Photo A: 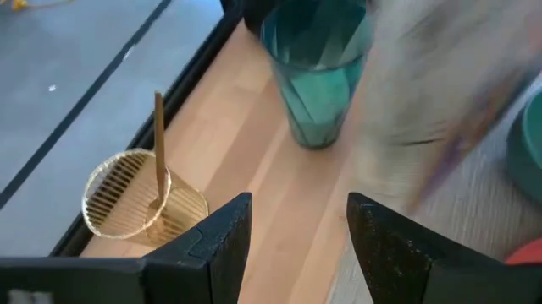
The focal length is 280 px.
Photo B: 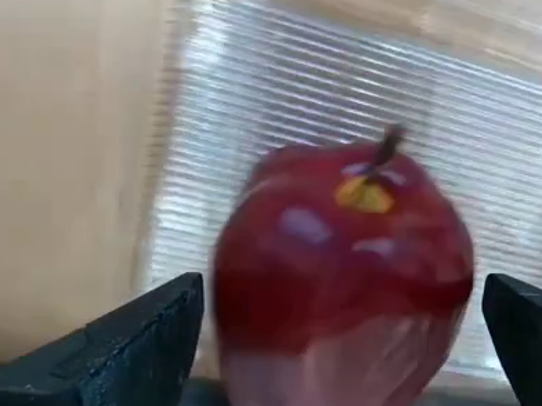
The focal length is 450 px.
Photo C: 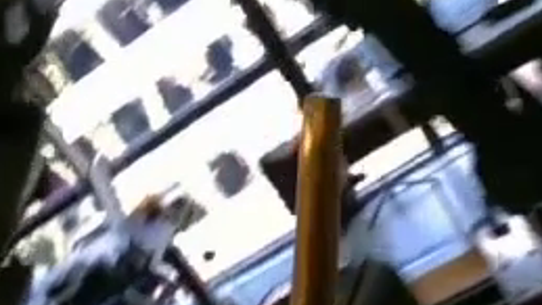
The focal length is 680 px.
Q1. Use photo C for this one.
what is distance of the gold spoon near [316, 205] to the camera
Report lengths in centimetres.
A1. 9.5

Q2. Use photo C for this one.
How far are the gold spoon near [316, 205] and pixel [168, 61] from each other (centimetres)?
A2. 333.2

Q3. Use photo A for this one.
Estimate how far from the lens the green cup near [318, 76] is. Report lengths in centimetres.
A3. 20.6

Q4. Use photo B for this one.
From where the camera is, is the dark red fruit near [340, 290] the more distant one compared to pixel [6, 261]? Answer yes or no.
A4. No

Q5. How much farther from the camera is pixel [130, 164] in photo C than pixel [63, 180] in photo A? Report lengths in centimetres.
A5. 209.9

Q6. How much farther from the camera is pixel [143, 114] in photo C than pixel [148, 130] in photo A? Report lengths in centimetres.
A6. 304.7

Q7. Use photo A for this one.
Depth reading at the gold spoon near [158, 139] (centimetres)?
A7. 21.3

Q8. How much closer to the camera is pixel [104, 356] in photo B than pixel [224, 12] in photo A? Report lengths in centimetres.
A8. 40.1

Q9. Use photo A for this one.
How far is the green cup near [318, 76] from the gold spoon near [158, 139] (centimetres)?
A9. 13.2

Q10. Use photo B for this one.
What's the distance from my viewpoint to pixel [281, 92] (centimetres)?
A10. 14.3

